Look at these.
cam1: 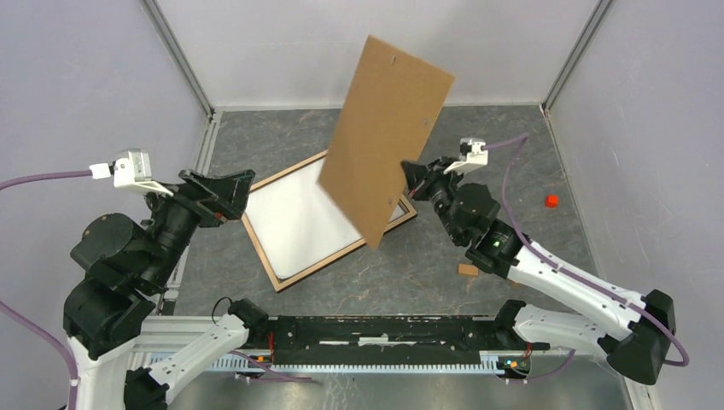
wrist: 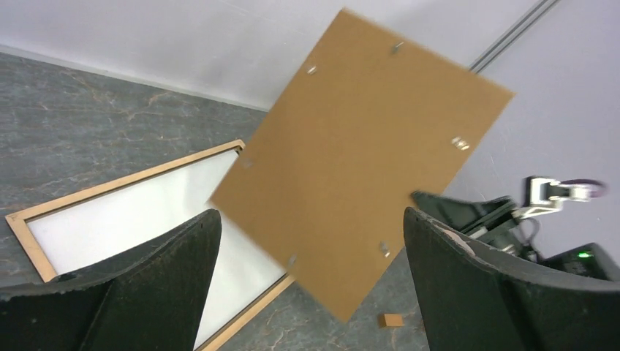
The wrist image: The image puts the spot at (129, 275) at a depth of 7.7 centimetres.
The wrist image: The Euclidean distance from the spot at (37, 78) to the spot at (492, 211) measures 81.8 centimetres.
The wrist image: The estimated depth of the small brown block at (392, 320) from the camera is 68.5 centimetres.
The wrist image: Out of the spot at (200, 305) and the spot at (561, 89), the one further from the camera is the spot at (561, 89).
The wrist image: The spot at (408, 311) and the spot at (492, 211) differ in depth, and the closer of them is the spot at (492, 211).
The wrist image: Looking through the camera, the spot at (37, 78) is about 60.0 centimetres away.
